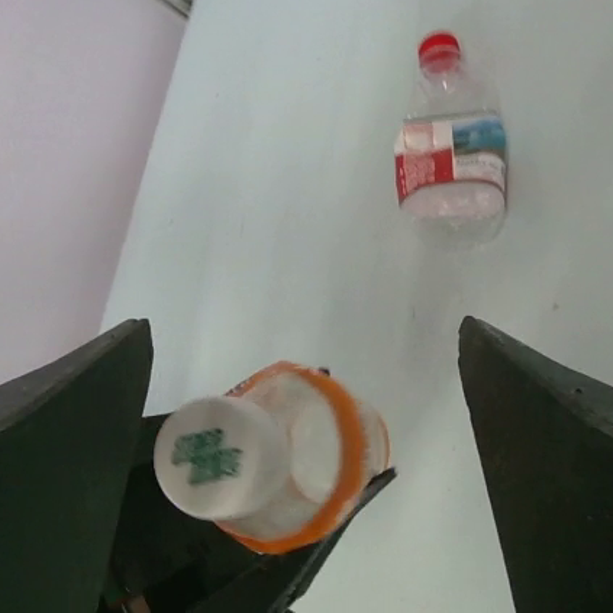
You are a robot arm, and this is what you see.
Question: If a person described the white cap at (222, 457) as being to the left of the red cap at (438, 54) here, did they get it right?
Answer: Yes

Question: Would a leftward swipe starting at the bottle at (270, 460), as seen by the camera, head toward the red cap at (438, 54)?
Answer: No

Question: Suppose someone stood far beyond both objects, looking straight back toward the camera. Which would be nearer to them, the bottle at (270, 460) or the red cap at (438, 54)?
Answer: The red cap

